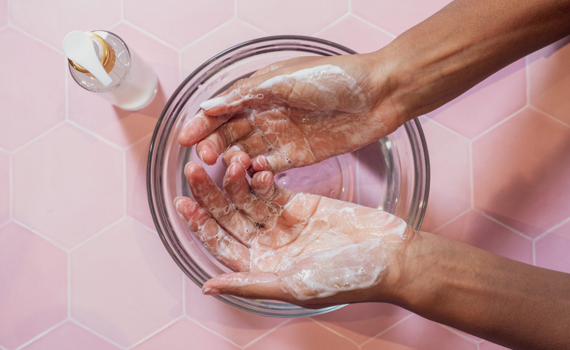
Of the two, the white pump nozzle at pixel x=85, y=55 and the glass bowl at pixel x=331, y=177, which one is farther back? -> The glass bowl
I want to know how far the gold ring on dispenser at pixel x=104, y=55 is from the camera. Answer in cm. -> 30.7 centimetres
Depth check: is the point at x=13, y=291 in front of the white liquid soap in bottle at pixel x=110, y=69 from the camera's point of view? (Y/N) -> N
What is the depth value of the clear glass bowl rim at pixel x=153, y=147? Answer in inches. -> 13.0 inches
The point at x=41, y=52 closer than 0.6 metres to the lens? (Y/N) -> Y
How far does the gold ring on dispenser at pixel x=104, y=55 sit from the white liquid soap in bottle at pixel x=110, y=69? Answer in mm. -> 11 millimetres
